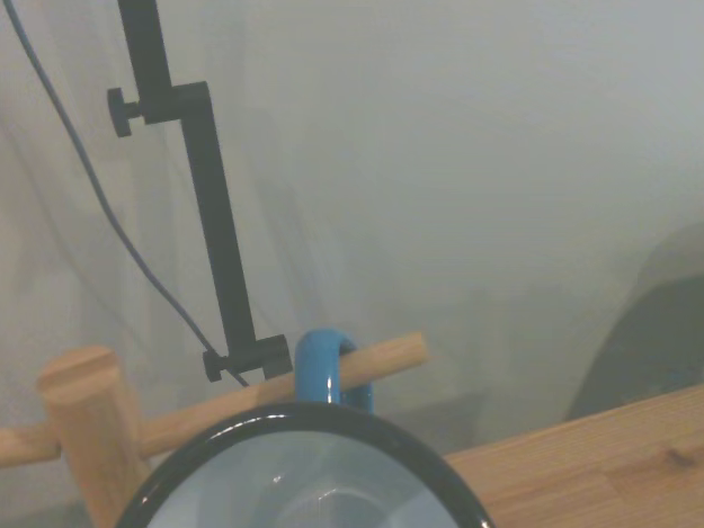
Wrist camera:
Depth-wise, the point at 357,327 exceeds the point at 176,124 by 20.4 centimeters.
Along the camera's viewing axis, the point at 675,396 is 61.4 centimeters out.
The point at 76,94 sits 58.3 centimeters from the camera.
Taking depth into account, the point at 222,145 and the point at 160,303 are 18.7 centimeters apart.
From the viewpoint of this photo, the point at 160,303 is 72.3 centimeters away.
From the viewpoint of this photo, the point at 471,264 is 82.7 centimeters away.
The distance from the camera to the point at 222,145 is 64.8 centimeters.
The vector from the point at 357,327 to the point at 76,94 has a length of 40.3 centimeters.
